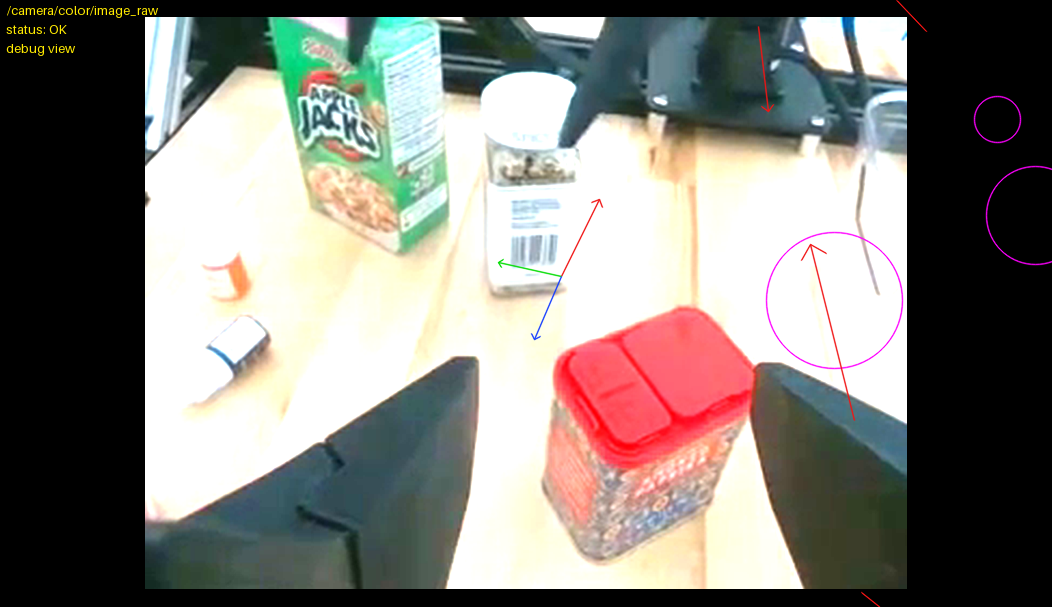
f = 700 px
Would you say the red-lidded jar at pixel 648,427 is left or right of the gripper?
right
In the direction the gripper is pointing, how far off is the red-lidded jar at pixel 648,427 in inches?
3.7
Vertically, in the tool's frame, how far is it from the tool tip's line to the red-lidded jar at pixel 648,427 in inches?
2.8 down
